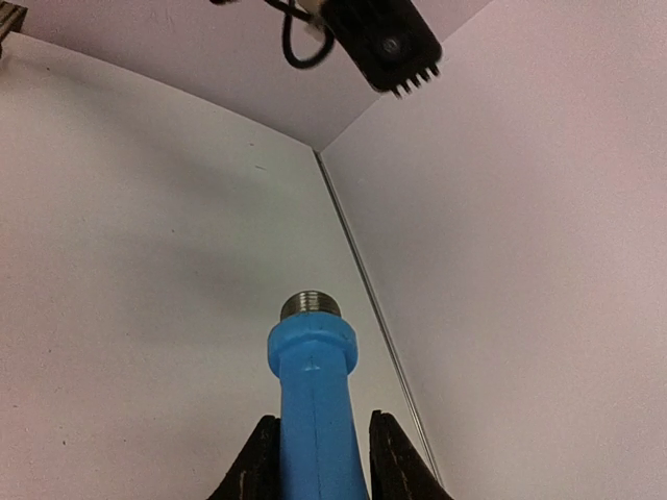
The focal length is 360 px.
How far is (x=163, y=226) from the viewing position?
420 millimetres

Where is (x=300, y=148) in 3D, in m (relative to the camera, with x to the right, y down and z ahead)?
(-0.059, -0.235, 0.807)

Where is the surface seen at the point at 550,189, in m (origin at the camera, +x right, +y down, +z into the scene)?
(0.367, -0.100, 0.503)

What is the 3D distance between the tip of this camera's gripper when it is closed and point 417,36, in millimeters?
147

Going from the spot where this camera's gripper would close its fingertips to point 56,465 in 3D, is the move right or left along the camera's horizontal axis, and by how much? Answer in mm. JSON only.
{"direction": "left", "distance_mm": 221}

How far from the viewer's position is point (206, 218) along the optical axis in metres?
0.482

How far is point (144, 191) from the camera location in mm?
425

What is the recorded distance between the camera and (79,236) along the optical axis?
32.6cm

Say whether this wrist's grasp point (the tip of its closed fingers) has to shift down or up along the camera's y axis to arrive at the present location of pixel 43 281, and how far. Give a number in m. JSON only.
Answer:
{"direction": "up", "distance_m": 0.021}

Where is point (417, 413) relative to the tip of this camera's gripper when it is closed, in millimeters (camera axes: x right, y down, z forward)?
(161, 240, 491)

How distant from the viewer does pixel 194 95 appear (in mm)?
629

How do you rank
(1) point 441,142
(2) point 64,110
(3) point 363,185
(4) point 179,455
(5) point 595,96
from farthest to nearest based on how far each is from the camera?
1. (3) point 363,185
2. (1) point 441,142
3. (5) point 595,96
4. (2) point 64,110
5. (4) point 179,455

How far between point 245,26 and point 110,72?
0.254 m

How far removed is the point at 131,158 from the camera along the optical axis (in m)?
0.437

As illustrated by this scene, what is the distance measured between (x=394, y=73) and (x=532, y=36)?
65.1 centimetres

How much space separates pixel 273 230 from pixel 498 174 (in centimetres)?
40.1

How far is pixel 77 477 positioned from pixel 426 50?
1.224 feet

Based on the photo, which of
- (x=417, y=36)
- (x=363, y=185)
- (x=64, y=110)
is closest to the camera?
(x=417, y=36)

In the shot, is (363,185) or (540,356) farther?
(363,185)

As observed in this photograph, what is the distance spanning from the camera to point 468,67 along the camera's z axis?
639 millimetres

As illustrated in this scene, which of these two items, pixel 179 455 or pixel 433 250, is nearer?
pixel 179 455

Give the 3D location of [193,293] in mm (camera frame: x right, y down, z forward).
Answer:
(-156, 50, 401)

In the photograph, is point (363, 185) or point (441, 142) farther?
point (363, 185)

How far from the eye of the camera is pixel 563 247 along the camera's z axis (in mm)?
477

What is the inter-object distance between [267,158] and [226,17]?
0.287m

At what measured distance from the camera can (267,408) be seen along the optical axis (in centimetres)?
38.3

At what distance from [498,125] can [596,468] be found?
605 mm
